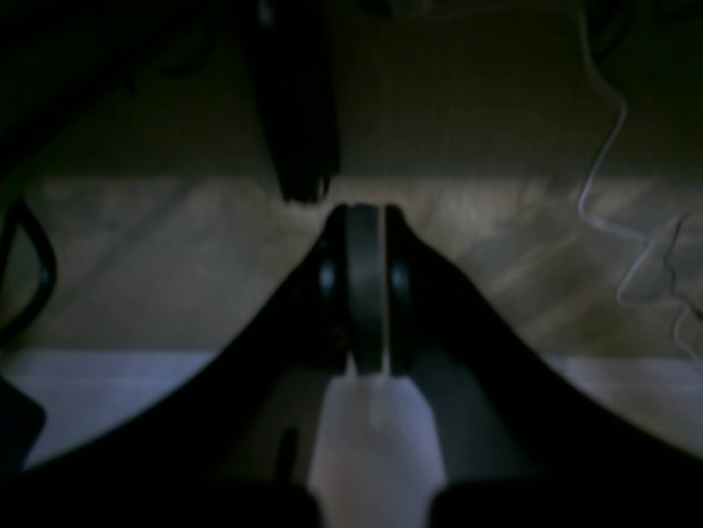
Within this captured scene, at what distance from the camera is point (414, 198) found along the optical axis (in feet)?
2.526

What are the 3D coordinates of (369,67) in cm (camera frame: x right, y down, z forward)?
(2.8, -29.2, 59.7)

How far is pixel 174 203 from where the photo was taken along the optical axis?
83.4 cm

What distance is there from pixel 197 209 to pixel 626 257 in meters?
0.942

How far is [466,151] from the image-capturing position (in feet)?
2.266

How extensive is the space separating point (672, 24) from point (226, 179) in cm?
75.7

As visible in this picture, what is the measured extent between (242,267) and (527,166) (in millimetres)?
656

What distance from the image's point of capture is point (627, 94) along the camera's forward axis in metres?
0.605

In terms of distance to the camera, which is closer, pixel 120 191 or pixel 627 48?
pixel 627 48

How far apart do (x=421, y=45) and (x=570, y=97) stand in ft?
0.840

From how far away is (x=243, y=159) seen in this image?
0.751m

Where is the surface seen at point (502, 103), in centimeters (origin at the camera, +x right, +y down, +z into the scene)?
(24.3, -25.7, 62.6)

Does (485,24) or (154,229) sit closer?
(485,24)

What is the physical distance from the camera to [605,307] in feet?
3.291

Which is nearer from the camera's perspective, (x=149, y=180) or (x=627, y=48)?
(x=627, y=48)

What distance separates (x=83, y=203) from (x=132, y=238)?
0.111 m

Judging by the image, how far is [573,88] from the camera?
0.603 m

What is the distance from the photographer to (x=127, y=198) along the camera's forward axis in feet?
2.717

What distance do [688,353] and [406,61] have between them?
125.5 cm

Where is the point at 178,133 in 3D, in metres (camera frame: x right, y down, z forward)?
(-0.298, -0.226, 0.717)

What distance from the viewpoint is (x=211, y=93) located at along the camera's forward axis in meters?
0.661
